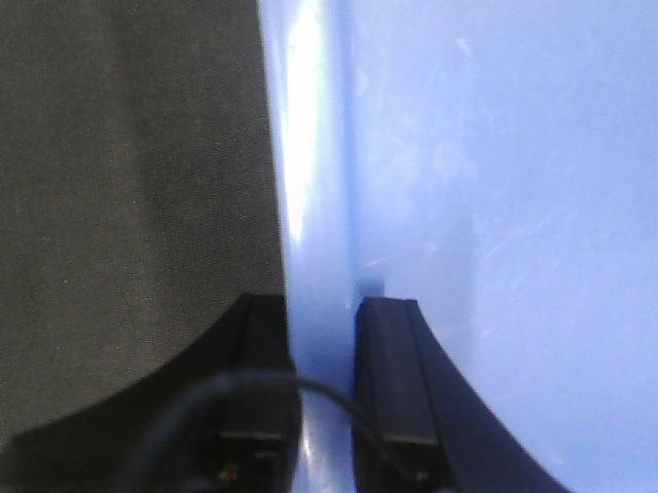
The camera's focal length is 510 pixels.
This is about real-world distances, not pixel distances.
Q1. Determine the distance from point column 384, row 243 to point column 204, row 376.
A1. 9.2 centimeters

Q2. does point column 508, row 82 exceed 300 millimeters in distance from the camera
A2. nope

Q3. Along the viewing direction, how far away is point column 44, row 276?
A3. 30.1 centimeters

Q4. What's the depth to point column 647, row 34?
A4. 14.6 centimeters

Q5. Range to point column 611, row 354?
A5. 16.5 centimeters

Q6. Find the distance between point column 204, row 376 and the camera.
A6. 7.9 centimeters

